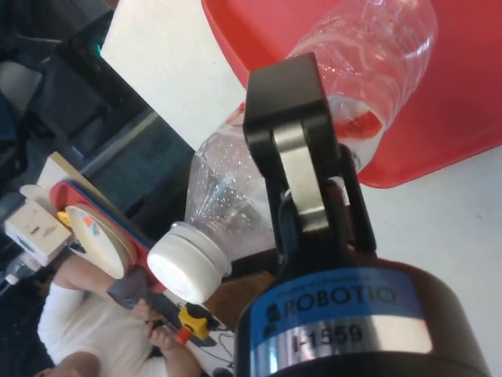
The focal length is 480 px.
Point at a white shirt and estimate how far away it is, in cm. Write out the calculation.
Position in the image: (79, 322)
Edge pixels: (41, 318), (150, 351)
Size in pixels = sqrt((150 - 41)**2 + (351 - 318)**2) = 114 px
Actual size ~ 41.4 cm
Depth = focal length * actual size / size in pixels = 480 * 41.4 / 114 = 174.3 cm
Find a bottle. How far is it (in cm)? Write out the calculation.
Position in the image: (23, 266)
Edge pixels: (12, 260), (27, 277)
Size in pixels = sqrt((27 - 12)**2 + (277 - 260)**2) = 23 px
Actual size ~ 6.8 cm
Depth = focal length * actual size / size in pixels = 480 * 6.8 / 23 = 141.9 cm
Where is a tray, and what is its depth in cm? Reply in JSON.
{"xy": [449, 122], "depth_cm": 39.2}
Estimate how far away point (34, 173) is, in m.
3.312
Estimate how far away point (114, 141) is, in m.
1.605
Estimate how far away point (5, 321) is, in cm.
379.6
